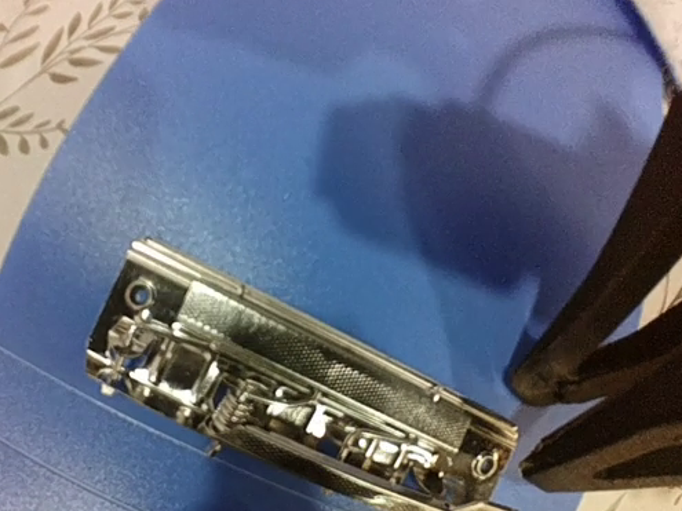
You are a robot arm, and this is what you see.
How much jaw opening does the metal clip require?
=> 0.030 m
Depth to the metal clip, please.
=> 0.095 m
